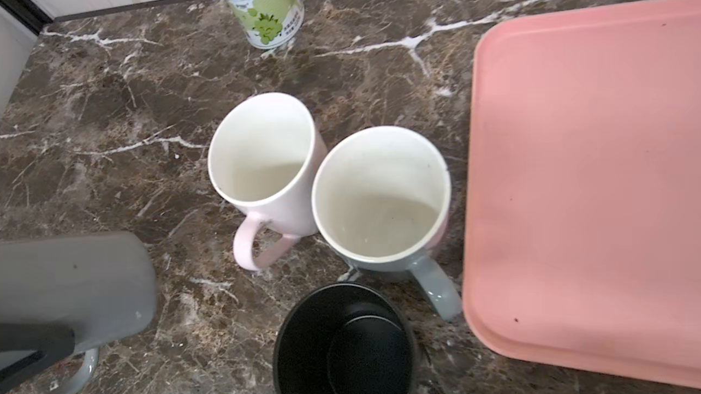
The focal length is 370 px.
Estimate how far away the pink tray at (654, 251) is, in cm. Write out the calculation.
Physical span ≈ 26.9 cm
Edge pixels: (652, 0), (652, 379)
Span in pixels = 379 - 0 = 379 px
Distance = focal length × physical span / span in pixels = 370 × 26.9 / 379 = 26.3 cm
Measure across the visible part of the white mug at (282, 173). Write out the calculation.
Physical span ≈ 7.4 cm
Edge pixels: (219, 194), (320, 162)
Span in pixels = √((320 - 219)² + (194 - 162)²) = 106 px
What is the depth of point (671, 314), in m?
0.232
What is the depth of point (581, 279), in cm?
25.3
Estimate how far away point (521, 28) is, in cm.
32.0
